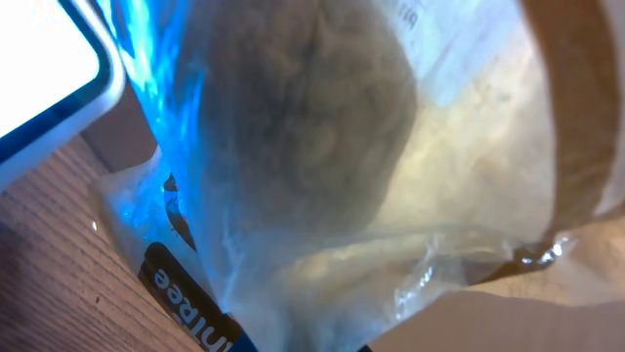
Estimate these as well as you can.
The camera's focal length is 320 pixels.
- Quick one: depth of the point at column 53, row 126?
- ~111 mm
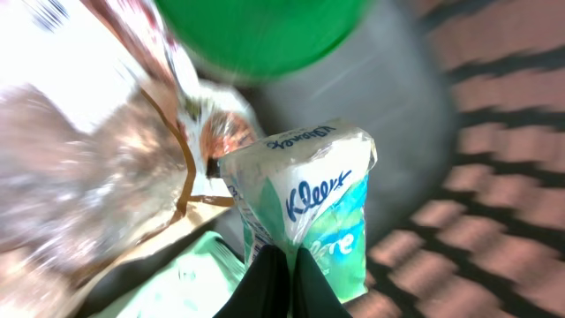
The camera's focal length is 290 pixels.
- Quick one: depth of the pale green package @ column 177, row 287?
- ~151 mm
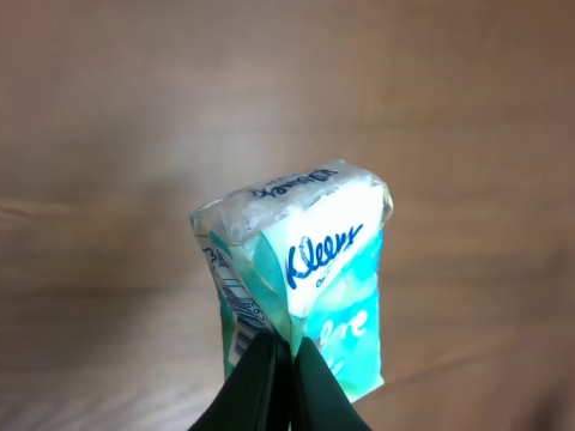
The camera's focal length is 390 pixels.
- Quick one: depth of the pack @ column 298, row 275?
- ~90 mm
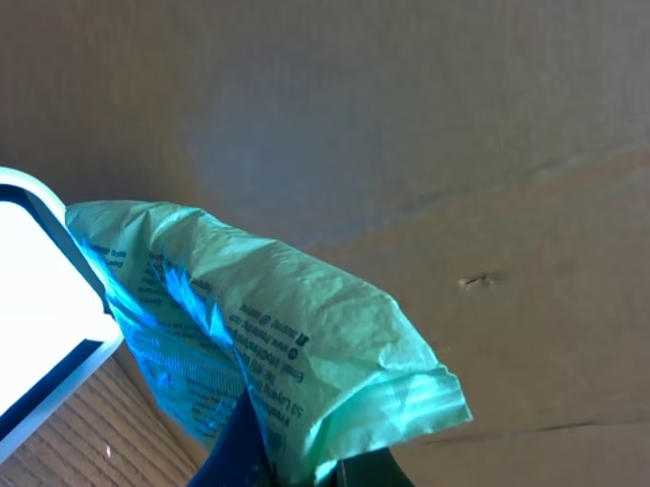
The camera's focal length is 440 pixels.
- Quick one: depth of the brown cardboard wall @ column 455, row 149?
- ~171 mm
